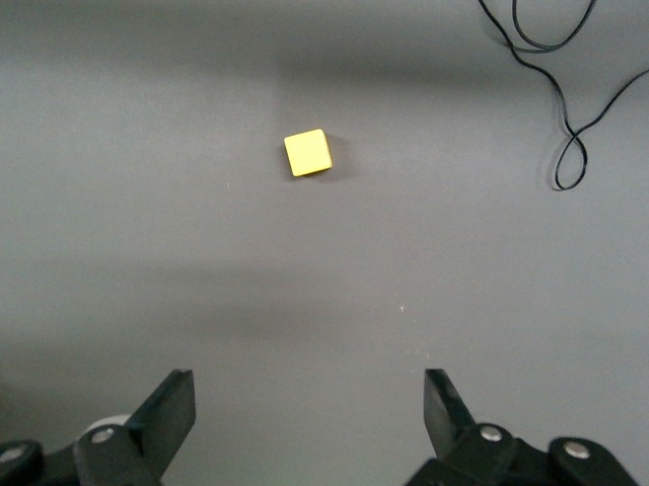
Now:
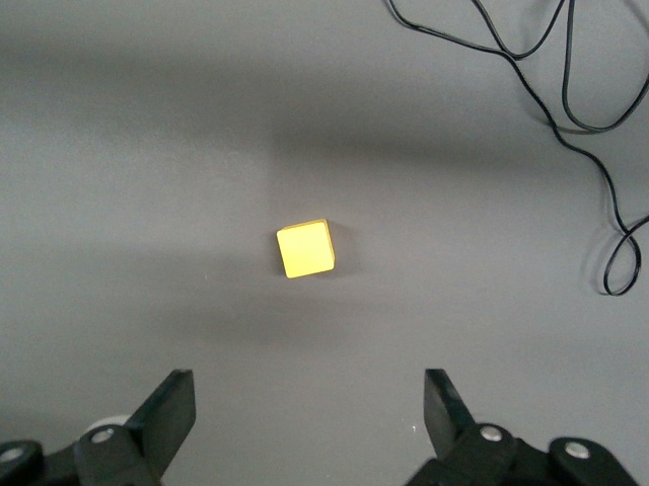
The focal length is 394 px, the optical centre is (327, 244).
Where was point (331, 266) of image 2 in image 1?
[329, 165]
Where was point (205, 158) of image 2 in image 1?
[224, 86]
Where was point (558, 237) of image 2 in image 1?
[517, 142]
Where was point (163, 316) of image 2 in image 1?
[195, 219]
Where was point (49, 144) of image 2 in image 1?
[99, 79]
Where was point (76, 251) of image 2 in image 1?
[123, 168]
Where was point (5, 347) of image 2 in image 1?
[71, 249]
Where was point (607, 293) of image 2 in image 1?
[560, 188]
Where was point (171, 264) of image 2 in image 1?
[200, 176]
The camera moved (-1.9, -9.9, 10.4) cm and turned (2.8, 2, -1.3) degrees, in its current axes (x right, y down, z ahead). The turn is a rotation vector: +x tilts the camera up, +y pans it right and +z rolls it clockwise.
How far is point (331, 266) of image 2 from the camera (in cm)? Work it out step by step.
Same point in image 1: (329, 165)
Lens distortion: small
Corrected for the turn = (329, 165) rotated by (-2.8, -2, 1.3) degrees = (317, 185)
Disparity in y = 185 - 266 = -81 px
Pixels from centre = 185 - 244 = -59 px
Depth = (focal length × move down - pixels from centre × move ahead) / disparity = (394 × (-9.9) - (-59) × 10.4) / (-81) = (-3900.6 - (-613.6)) / (-81) = -3287 / (-81) = 40.6 cm
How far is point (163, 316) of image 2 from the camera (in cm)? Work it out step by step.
Same point in image 1: (195, 219)
Lens distortion: small
Corrected for the turn = (195, 219) rotated by (-2.8, -2, 1.3) degrees = (180, 235)
Disparity in y = 235 - 316 = -81 px
Pixels from centre = 235 - 244 = -9 px
Depth = (focal length × move down - pixels from centre × move ahead) / disparity = (394 × (-9.9) - (-9) × 10.4) / (-81) = (-3900.6 - (-93.6)) / (-81) = -3807 / (-81) = 47.0 cm
